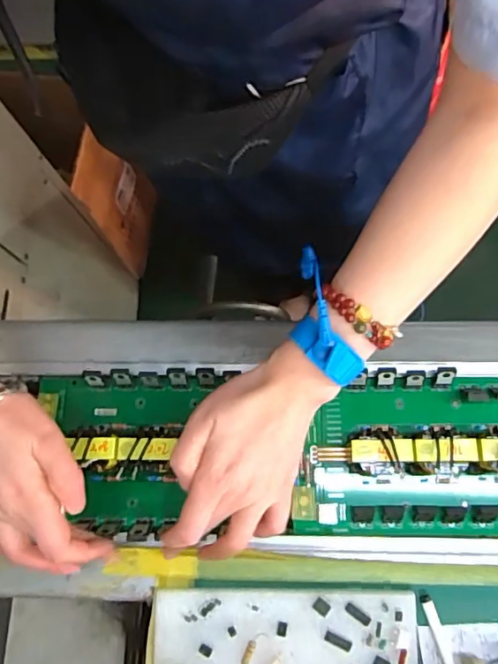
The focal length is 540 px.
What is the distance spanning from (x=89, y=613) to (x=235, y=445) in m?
0.297

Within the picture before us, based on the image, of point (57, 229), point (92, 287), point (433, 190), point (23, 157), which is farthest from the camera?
point (92, 287)

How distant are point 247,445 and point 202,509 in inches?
1.87

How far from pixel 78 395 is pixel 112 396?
0.097 ft

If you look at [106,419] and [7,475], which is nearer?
[7,475]

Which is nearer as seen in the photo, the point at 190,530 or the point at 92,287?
the point at 190,530

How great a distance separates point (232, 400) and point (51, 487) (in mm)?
123

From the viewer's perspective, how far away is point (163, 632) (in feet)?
1.279

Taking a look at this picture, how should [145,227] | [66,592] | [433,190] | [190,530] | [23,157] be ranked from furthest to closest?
[145,227] → [23,157] → [66,592] → [190,530] → [433,190]

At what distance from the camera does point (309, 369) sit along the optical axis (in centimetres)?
33.4

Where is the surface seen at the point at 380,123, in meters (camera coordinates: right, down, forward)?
(0.127, -0.201, 0.508)

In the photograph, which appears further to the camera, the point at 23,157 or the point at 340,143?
the point at 23,157

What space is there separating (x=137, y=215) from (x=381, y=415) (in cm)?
93.0

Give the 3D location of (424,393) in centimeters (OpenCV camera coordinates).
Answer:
(14.6, 5.1, 43.8)

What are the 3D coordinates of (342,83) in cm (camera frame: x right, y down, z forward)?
(7.8, -20.7, 44.2)

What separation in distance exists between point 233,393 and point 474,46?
0.766 feet

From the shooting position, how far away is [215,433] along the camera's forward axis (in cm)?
33.7

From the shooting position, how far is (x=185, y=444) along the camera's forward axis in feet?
1.108

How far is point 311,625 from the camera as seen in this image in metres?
0.379

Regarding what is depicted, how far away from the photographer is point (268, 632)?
382mm

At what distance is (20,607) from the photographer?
526mm

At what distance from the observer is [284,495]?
1.174 feet

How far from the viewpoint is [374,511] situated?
401 millimetres
